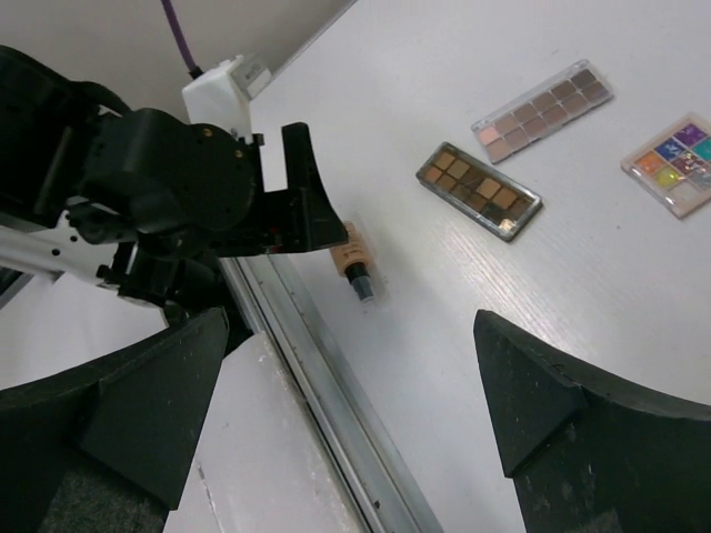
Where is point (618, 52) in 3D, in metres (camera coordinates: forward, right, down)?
(0.431, 0.253, -0.211)

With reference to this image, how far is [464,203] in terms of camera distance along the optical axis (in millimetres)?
446

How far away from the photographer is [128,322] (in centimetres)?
62.1

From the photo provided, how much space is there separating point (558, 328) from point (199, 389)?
1.081ft

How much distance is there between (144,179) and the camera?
20.4cm

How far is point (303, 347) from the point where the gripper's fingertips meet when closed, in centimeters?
34.9

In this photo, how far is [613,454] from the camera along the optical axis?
66 millimetres

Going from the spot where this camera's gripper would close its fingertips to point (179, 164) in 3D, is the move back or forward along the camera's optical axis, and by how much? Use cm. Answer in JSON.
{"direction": "forward", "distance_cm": 6.4}

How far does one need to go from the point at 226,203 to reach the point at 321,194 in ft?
0.455

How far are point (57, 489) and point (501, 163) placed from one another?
0.446m

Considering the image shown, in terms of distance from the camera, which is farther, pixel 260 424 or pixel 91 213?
pixel 260 424

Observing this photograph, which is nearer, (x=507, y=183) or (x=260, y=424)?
(x=507, y=183)

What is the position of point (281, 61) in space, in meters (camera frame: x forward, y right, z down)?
(0.703, -0.136, -0.328)

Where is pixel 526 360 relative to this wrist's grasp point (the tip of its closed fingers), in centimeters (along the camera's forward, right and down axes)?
(-4.8, 4.3, 0.4)

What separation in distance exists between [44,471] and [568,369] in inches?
3.79

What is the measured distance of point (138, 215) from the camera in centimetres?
23.6

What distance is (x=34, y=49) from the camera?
21.01 inches

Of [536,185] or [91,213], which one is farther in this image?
[536,185]

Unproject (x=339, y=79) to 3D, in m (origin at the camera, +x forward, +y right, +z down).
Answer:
(0.596, -0.036, -0.253)

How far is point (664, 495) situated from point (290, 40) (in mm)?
753

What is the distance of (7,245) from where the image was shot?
66.1 centimetres

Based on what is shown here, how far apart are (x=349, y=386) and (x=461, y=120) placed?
1.032ft

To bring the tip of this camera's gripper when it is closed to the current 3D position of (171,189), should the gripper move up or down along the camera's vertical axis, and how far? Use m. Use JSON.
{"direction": "up", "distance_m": 0.055}

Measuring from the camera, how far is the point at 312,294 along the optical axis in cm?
50.0

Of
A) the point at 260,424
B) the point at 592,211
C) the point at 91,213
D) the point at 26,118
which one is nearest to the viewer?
the point at 26,118

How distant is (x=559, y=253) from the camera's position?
395 millimetres

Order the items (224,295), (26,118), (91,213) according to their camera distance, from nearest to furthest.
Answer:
(26,118), (91,213), (224,295)
